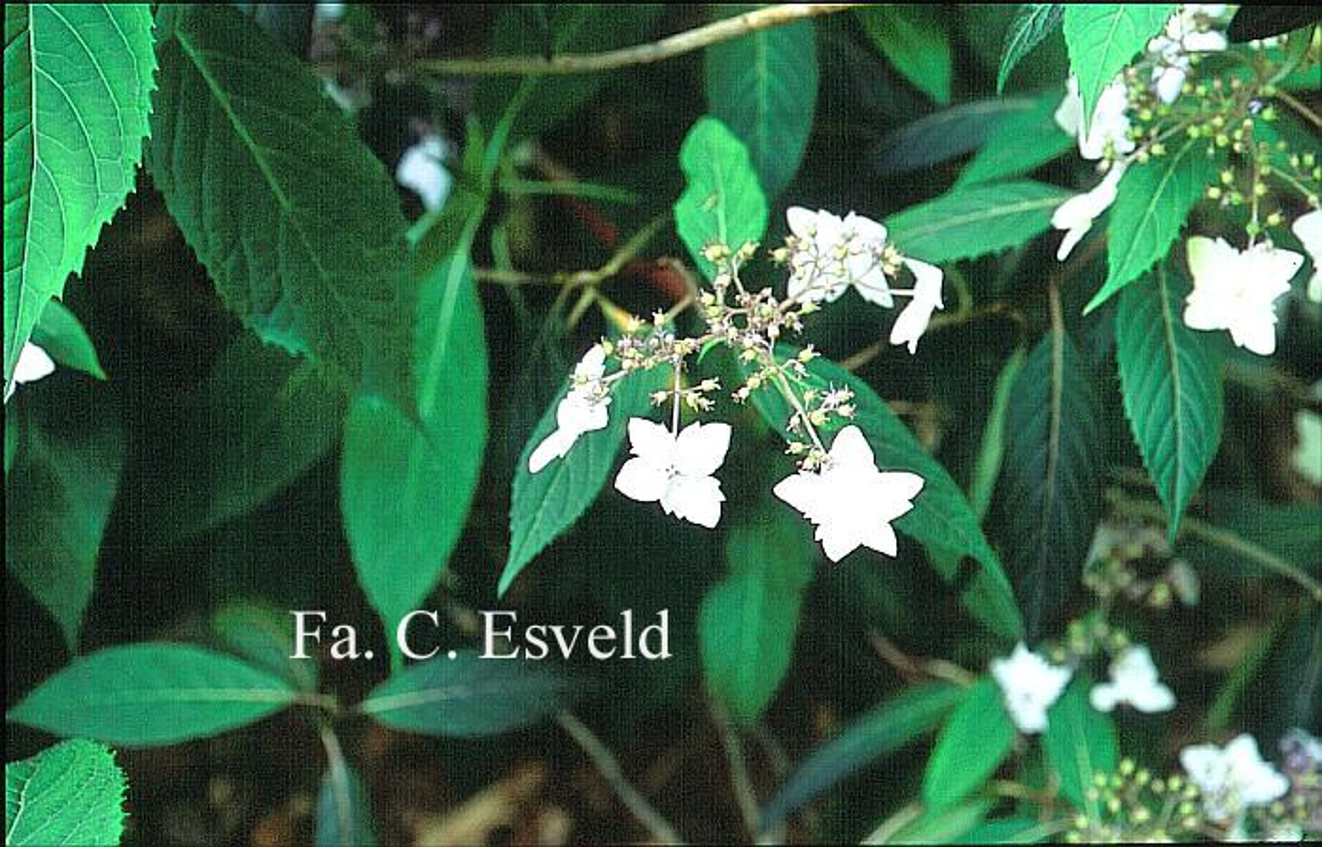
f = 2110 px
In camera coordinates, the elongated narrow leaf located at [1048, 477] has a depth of 50.3 centimeters.
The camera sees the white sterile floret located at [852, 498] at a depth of 42.1 centimeters.
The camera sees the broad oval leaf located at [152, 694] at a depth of 52.5 centimeters.
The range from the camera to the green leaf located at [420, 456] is 50.8 centimeters.
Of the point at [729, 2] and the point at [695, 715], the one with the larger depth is the point at [695, 715].
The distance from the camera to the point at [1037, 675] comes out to 57.3 centimeters.
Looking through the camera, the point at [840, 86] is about 53.5 centimeters away.
